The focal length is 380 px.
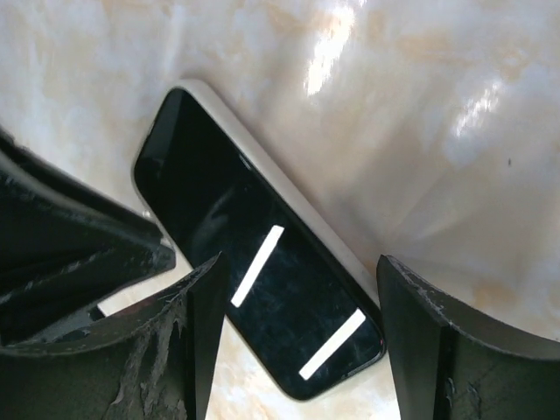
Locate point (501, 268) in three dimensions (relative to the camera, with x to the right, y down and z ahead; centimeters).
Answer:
(7.7, 2.0, 12.4)

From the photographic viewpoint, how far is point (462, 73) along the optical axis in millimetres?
116

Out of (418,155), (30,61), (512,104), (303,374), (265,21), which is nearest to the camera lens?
(512,104)

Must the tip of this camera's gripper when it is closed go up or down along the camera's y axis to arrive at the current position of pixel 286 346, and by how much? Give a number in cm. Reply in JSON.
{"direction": "down", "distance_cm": 4.2}

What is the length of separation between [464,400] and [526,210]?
76 millimetres

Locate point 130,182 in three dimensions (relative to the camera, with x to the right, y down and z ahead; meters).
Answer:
(-0.087, -0.016, 0.232)

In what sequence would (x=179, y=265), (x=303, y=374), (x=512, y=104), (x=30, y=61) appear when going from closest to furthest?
(x=512, y=104)
(x=303, y=374)
(x=179, y=265)
(x=30, y=61)

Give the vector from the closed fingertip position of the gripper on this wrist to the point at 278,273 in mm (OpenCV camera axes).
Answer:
(-10, 6, 17)

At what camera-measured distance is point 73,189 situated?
182mm

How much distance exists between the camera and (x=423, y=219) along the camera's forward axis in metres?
0.135

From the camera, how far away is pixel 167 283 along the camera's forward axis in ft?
0.788

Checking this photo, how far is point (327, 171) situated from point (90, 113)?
161 millimetres

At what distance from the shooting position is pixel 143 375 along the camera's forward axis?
0.245 ft

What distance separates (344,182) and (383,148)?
0.071ft

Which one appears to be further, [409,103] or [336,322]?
[336,322]

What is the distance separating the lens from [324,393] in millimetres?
170

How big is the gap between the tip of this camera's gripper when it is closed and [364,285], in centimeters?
2.6

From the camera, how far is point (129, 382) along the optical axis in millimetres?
69

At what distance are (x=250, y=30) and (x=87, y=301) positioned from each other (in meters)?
0.138

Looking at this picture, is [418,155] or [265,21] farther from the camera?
[265,21]

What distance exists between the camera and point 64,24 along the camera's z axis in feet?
0.748

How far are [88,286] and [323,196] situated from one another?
0.371ft

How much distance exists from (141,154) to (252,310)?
0.096 m

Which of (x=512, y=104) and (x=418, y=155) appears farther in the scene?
(x=418, y=155)

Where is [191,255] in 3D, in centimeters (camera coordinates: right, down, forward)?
(-4.4, 2.3, 19.6)

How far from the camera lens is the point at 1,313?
154mm

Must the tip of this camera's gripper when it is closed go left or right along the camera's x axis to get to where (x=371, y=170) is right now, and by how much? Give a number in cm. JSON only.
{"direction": "right", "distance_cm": 2.6}
